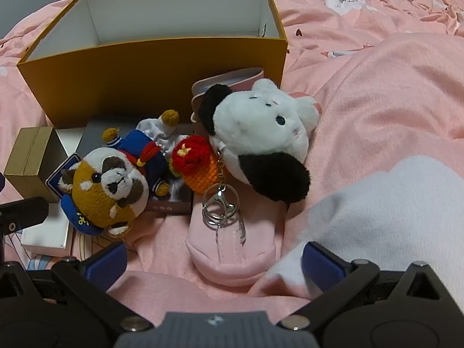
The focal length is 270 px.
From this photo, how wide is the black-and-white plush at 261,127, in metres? Just about 0.075m.
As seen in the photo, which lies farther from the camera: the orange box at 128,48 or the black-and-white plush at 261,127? The orange box sits farther back.
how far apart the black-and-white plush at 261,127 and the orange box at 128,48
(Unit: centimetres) roughly 15.4cm
